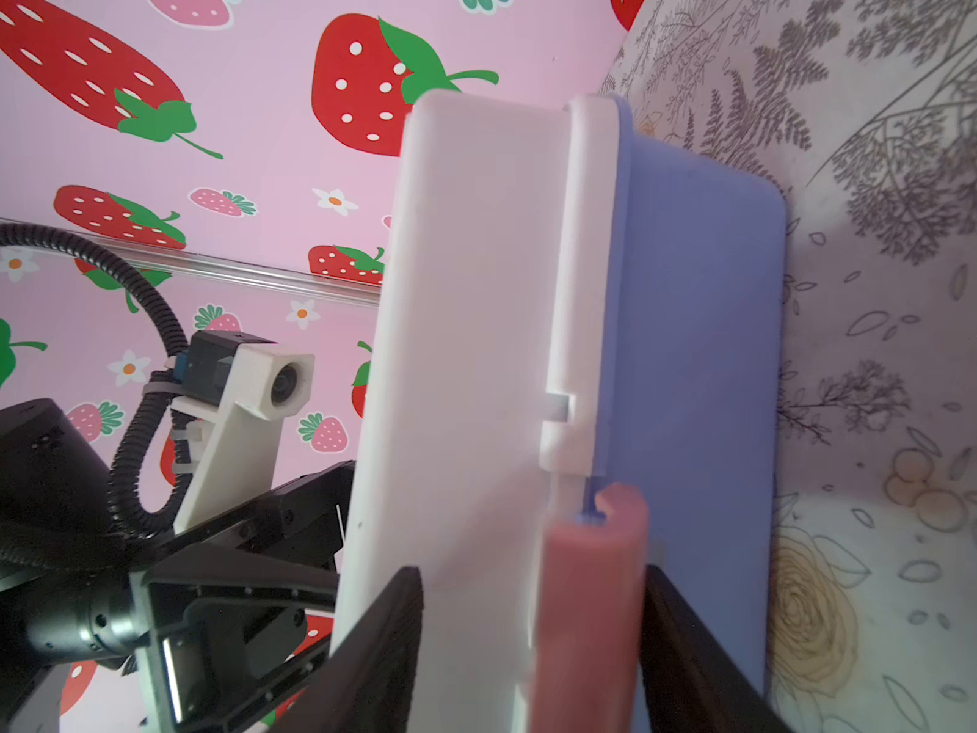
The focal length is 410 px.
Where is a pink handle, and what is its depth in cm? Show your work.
Position in the image: (593, 558)
Opposite edges: (538, 605), (641, 614)
Apparent size = √((641 − 538)² + (614 − 605)²) = 103 px
True size ≈ 2.1 cm
Depth = focal length × true size ÷ apparent size = 410 × 2.1 ÷ 103 = 8.4 cm
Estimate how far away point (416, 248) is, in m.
0.11
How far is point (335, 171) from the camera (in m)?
0.55
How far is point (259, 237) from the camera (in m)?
0.72
